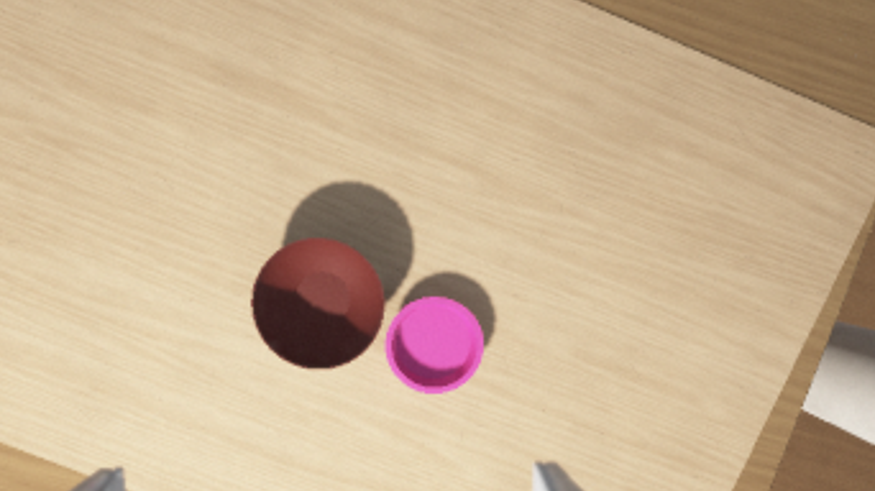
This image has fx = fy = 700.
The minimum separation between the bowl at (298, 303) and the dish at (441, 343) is 1 centimetre.
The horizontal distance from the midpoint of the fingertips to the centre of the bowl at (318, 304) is 4 centimetres.
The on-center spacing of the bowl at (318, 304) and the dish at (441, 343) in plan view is 8 centimetres.
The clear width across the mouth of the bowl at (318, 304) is 8 centimetres.
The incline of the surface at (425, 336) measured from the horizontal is 0°.
